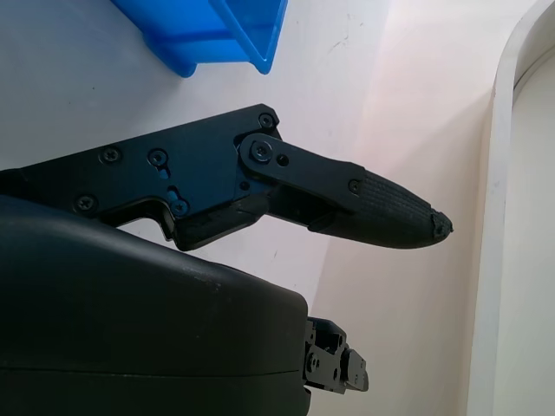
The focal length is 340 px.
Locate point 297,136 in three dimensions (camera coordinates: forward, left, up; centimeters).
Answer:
(39.4, -1.5, 8.4)

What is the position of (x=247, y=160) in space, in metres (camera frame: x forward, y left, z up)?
(0.080, 0.009, 0.011)

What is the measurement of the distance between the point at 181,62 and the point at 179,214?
0.659 ft

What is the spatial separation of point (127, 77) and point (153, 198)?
0.565ft

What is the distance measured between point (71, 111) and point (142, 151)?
0.144 meters

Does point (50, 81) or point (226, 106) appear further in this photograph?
point (226, 106)

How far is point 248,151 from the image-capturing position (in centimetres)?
8.1

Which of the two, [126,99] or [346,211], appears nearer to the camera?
[346,211]

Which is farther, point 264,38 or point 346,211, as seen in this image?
point 264,38

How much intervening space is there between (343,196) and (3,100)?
17.0cm

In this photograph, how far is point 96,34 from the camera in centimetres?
19.1

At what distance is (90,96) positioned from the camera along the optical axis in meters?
0.192

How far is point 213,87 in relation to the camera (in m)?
0.273

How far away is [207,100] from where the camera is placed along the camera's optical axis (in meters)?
0.268

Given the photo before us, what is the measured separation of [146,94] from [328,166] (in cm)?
18.1

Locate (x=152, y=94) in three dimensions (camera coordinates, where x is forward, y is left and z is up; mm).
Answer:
(226, 88, 77)

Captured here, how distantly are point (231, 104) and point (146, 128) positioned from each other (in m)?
0.089

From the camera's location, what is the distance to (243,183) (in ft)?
0.267

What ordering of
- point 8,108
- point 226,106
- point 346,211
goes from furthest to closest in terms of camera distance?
1. point 226,106
2. point 8,108
3. point 346,211

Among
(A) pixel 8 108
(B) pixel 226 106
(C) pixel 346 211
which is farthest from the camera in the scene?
(B) pixel 226 106

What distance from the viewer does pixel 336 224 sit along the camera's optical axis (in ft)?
0.295

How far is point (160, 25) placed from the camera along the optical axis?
0.202 meters

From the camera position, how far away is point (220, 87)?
0.917ft
